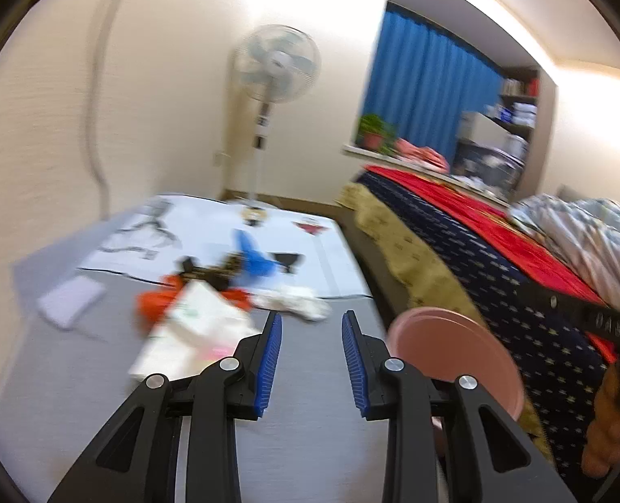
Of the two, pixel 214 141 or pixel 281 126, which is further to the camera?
pixel 281 126

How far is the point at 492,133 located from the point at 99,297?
2890 mm

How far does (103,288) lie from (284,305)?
261mm

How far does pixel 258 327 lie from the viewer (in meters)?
0.283

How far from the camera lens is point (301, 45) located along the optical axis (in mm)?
921

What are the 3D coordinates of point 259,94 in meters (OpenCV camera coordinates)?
(-0.264, -0.818, 1.096)

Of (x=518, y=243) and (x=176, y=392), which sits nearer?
(x=176, y=392)

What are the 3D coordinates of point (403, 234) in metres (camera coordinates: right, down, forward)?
(0.271, -0.050, 0.693)

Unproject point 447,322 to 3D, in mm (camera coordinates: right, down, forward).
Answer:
(246, 126, 383)

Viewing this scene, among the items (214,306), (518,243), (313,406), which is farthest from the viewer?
(518,243)

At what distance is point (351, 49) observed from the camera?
118.7 cm

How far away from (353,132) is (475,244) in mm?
1300

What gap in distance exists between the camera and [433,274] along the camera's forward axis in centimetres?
52.5

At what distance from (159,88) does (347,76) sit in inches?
50.26

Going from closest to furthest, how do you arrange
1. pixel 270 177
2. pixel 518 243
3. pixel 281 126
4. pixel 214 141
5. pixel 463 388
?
pixel 463 388, pixel 518 243, pixel 214 141, pixel 281 126, pixel 270 177

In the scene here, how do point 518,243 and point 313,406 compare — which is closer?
point 313,406

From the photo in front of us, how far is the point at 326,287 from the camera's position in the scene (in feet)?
1.246

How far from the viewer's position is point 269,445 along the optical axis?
159 millimetres

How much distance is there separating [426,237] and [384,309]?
0.374m

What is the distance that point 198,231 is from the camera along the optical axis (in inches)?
18.02

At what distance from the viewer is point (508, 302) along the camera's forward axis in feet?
1.058

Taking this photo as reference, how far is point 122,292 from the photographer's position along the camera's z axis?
0.264 metres

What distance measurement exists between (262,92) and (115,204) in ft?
3.398
